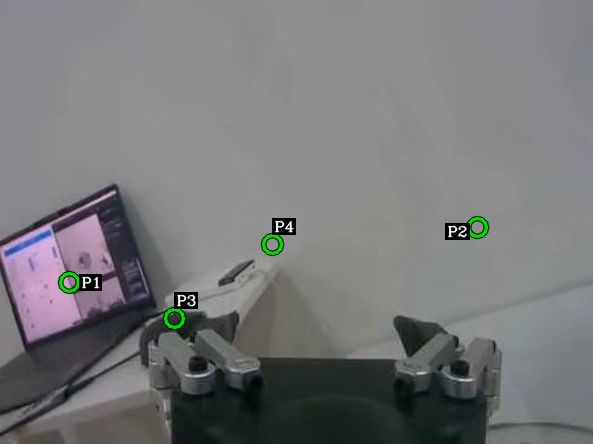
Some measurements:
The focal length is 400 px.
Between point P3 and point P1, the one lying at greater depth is point P1.
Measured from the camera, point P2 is 62 cm away.
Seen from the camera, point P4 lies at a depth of 72 cm.
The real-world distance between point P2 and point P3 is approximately 47 cm.
